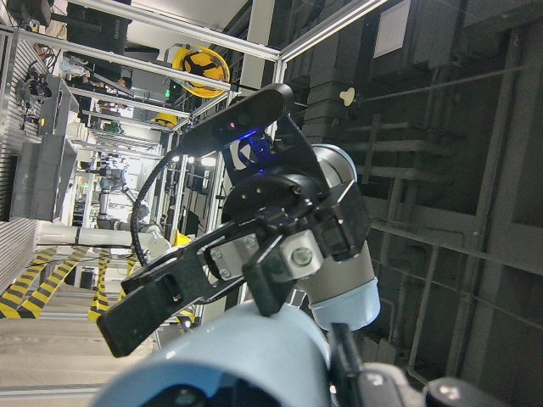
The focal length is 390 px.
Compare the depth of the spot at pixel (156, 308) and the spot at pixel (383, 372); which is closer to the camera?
The spot at pixel (383, 372)
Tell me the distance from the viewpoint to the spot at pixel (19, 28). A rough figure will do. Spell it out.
One hundred fifty-seven centimetres
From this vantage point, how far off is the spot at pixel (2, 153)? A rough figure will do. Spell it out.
One hundred fifty-six centimetres
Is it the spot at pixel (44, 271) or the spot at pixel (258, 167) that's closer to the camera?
The spot at pixel (258, 167)
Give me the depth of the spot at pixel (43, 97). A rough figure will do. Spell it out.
One hundred eighty-eight centimetres
